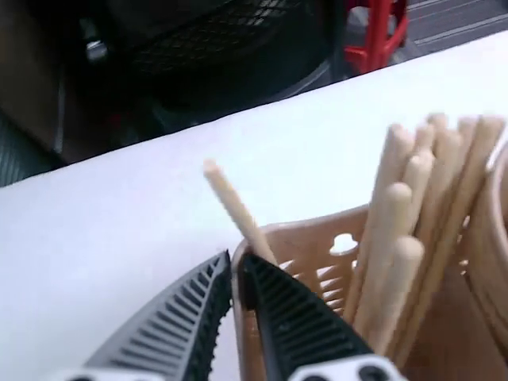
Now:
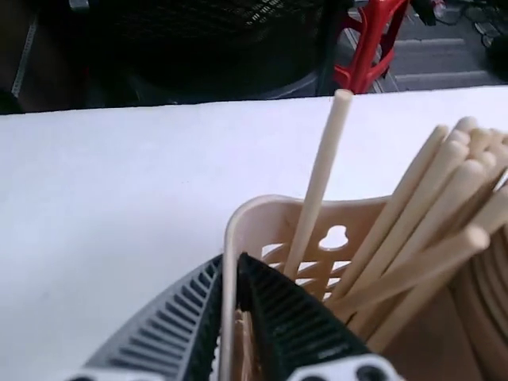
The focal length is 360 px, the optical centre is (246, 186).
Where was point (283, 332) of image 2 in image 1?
on the gripper
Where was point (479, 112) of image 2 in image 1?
[495, 61]
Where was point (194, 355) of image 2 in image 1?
on the gripper
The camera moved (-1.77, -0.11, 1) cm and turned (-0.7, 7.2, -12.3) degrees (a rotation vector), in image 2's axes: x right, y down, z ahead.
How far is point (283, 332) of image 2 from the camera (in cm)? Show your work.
Match in image 1: it moves with the camera, so can't triangulate
Depth: about 9.4 cm
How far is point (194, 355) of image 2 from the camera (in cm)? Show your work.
Match in image 1: it moves with the camera, so can't triangulate
Depth: about 8.8 cm
